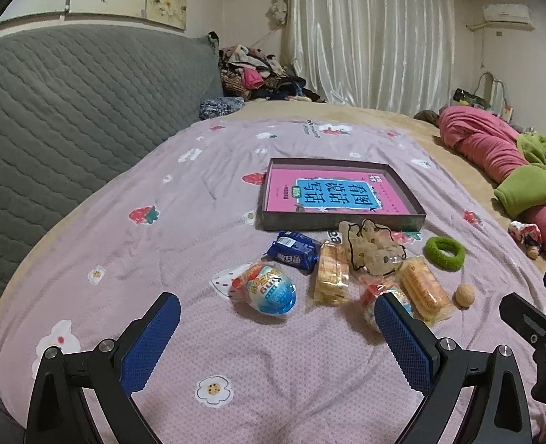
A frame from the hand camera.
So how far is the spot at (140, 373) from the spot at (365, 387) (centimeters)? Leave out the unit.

19.9

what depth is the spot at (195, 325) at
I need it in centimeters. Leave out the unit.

23.2

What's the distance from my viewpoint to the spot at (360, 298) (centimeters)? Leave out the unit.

26.0

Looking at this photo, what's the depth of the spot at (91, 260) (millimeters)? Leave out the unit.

299

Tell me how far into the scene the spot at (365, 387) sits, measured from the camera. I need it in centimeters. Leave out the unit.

16.7

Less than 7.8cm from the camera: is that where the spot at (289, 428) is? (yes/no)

no

